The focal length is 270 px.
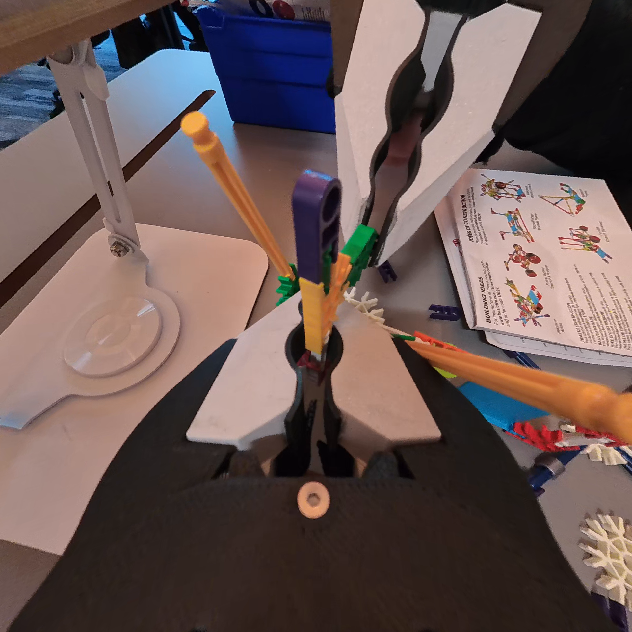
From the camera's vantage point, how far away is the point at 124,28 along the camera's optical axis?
2086 mm

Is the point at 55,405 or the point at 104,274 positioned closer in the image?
the point at 55,405

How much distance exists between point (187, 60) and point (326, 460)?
0.68 metres

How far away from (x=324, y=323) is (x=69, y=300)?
22.7cm

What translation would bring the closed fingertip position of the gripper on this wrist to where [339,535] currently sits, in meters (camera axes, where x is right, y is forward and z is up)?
(0.004, -0.107, -0.052)

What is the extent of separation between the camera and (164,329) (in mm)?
191

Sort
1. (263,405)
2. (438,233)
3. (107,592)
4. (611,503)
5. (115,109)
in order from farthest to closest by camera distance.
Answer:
(115,109) > (438,233) > (611,503) > (263,405) > (107,592)

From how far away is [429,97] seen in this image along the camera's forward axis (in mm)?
134

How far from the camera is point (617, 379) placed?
18.5 centimetres

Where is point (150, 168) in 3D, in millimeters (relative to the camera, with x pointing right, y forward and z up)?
(-191, 306, 170)

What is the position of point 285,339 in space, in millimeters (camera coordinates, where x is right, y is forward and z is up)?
(-11, 95, -8)

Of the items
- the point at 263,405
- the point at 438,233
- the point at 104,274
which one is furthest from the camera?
the point at 438,233

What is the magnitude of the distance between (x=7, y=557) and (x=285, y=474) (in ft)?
0.46

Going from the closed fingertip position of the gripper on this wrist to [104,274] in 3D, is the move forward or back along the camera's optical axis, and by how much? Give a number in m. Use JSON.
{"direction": "forward", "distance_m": 0.068}

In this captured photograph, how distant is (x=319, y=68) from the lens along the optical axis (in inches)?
11.50

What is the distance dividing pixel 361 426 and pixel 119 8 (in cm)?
17.3

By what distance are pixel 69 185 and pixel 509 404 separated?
17.43 inches

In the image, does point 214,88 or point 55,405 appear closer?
point 55,405

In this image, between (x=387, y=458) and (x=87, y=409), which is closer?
(x=387, y=458)

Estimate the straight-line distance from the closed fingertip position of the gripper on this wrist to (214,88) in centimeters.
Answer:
46.6

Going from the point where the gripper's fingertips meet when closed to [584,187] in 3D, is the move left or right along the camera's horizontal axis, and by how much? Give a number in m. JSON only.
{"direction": "right", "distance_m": 0.256}

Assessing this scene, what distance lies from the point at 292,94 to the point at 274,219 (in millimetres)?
180

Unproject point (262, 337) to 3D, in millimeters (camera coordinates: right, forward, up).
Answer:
(-19, 95, -8)

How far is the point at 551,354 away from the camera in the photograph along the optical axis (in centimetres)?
18.9

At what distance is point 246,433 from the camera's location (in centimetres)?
6.4

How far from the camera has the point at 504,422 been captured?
15.6cm

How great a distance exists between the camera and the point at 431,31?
118 mm
